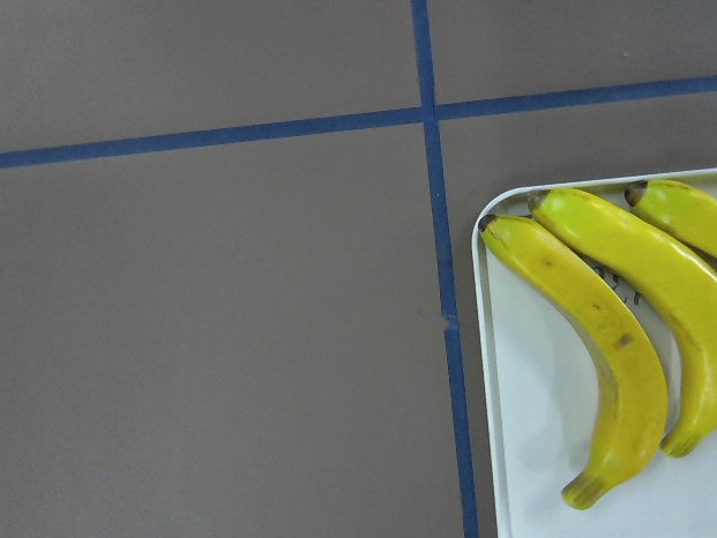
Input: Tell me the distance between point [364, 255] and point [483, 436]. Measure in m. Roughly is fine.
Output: 0.15 m.
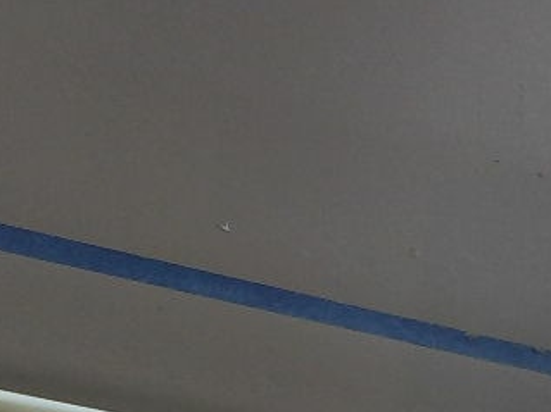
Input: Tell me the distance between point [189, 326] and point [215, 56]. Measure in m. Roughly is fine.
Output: 0.11 m.
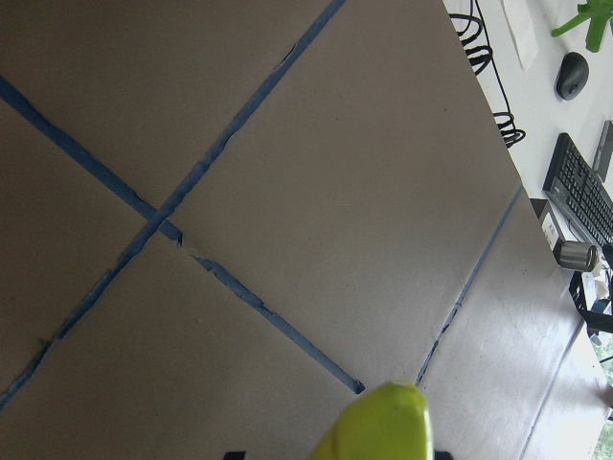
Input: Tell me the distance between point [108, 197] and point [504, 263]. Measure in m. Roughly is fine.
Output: 0.57 m.
